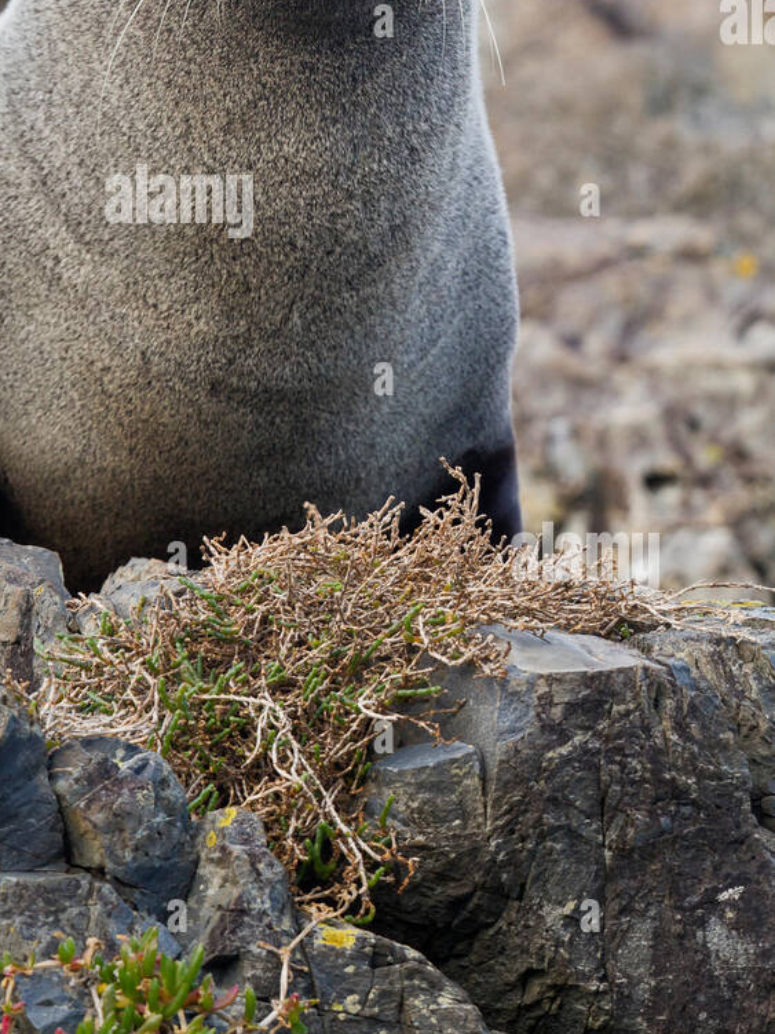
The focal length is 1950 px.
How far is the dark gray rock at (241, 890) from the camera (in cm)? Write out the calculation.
Endpoints: (240, 809), (218, 968)
True size ≈ 34.7 cm
Size in the image = √((240 − 218)² + (968 − 809)²) = 161 px
Distance from the camera = focal length × true size ÷ size in the image = 1950 × 34.7 ÷ 161 = 420.3 cm
